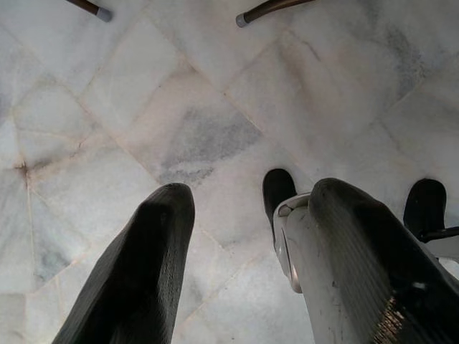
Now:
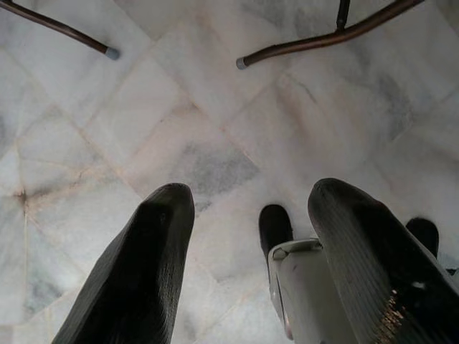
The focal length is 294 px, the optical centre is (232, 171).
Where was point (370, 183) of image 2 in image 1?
[377, 144]
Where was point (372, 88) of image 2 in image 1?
[381, 44]
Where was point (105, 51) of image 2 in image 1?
[96, 13]
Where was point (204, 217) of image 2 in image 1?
[206, 184]
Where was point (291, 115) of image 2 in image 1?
[295, 75]
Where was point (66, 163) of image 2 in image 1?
[64, 132]
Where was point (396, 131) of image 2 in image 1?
[405, 89]
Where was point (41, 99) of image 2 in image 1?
[34, 67]
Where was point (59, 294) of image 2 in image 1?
[67, 263]
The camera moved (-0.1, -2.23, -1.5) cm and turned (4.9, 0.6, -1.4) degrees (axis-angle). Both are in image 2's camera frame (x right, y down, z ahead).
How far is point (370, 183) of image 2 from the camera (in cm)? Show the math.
Same point in image 1: (377, 144)
Lens distortion: small
With the camera's turn undone = (377, 144) rotated by (-4.9, -0.6, 1.4) degrees = (373, 173)
Disparity in y = 173 - 183 = -10 px
Pixels from centre = 173 - 171 = 2 px
Depth = (focal length * move down - pixels from centre * move ahead) / disparity = (294 * (-2.23) - 2 * (-1.5)) / (-10) = (-655.62 - (-3)) / (-10) = -652.62 / (-10) = 65.3 cm
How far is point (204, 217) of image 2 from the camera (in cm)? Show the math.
Same point in image 1: (206, 184)
Lens distortion: small
With the camera's turn undone = (206, 184) rotated by (-4.9, -0.6, 1.4) degrees = (202, 209)
Disparity in y = 209 - 217 = -8 px, too small to triangulate
Depth ~ 68.3 cm
